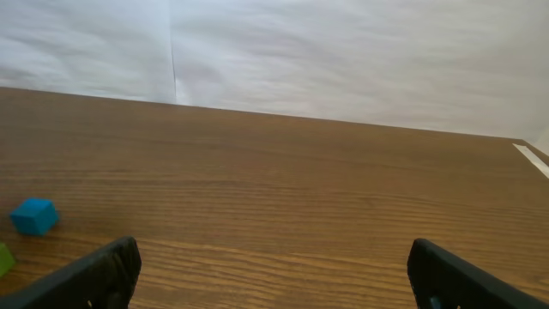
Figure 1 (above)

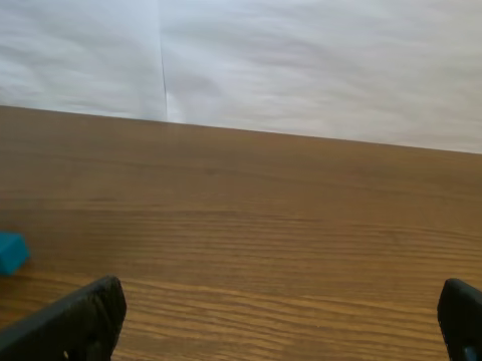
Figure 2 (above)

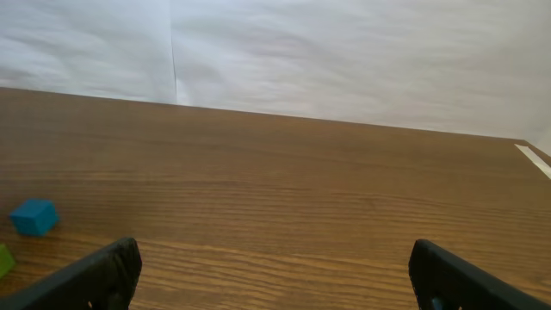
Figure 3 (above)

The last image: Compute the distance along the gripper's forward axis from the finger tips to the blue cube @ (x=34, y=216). about 5.9 inches
